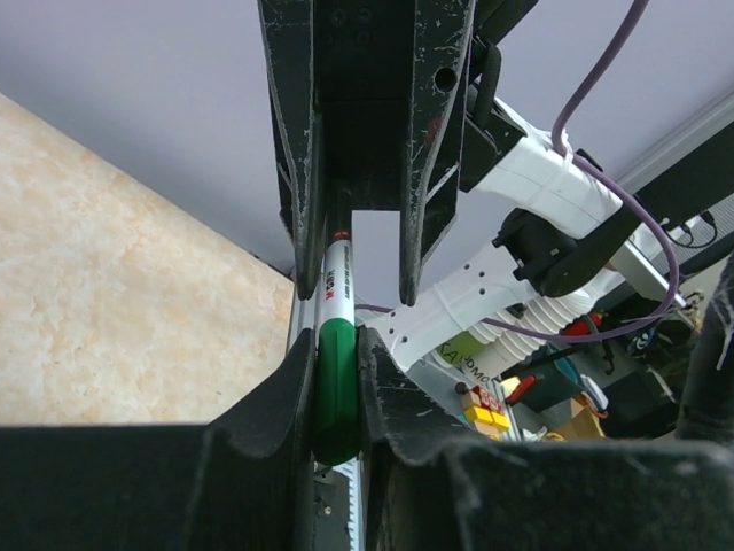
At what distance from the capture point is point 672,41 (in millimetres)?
700

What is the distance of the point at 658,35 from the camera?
694 mm

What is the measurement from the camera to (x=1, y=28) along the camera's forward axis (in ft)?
2.121

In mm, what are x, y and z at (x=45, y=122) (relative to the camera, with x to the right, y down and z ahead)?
(-450, -214, 662)

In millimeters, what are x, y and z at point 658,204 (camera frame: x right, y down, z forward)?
(518, -126, 907)

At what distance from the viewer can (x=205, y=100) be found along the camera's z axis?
72.2 cm

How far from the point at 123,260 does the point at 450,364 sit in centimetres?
66.7

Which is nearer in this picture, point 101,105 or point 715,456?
point 715,456

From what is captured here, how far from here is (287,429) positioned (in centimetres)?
7.5

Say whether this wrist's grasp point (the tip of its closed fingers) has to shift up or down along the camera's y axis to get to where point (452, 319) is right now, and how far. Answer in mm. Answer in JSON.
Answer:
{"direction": "down", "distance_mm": 30}

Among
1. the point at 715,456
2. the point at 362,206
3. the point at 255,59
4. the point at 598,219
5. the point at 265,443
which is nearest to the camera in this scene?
the point at 715,456

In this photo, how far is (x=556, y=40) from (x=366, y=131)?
0.596 m

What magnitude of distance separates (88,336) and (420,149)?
1.544ft

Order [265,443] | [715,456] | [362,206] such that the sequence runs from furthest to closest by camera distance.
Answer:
[362,206]
[265,443]
[715,456]

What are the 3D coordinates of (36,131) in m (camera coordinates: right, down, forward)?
(-0.448, -0.195, 0.639)

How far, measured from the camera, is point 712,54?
0.712 metres

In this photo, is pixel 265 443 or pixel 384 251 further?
pixel 384 251

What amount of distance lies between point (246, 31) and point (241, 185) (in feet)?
0.777

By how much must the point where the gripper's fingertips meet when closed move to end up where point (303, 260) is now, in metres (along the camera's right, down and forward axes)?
(-0.013, -0.025, 0.018)

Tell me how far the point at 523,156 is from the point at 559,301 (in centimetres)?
63.9

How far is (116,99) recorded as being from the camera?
2.339 ft

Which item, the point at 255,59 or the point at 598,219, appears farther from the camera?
the point at 255,59

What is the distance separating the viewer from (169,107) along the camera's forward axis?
0.725 metres

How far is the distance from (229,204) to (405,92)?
67.3 centimetres

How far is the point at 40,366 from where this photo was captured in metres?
0.454

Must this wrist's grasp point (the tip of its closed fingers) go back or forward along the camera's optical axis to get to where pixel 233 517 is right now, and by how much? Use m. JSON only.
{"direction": "back", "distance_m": 0.103}

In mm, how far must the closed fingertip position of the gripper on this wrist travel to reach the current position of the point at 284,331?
616
